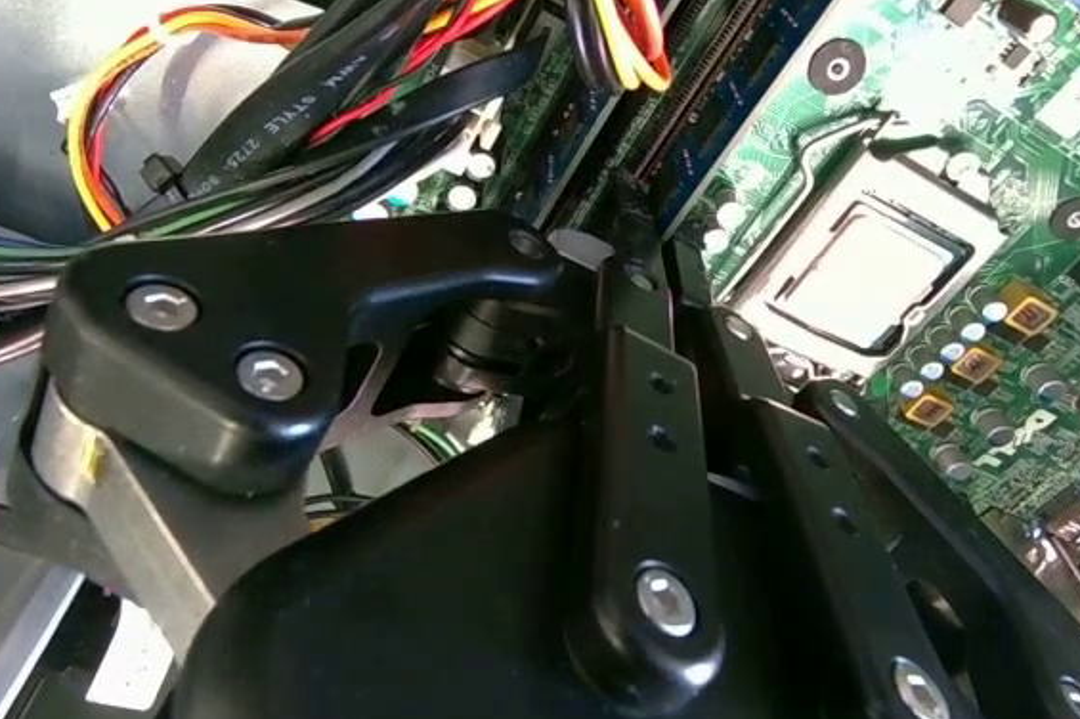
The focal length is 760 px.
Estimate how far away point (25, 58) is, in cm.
17.2
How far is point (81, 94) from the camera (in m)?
0.149
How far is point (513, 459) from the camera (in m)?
0.081
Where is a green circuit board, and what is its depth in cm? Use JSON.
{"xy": [1044, 56], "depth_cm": 15.6}
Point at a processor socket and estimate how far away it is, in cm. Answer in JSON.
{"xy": [872, 266], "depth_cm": 17.9}
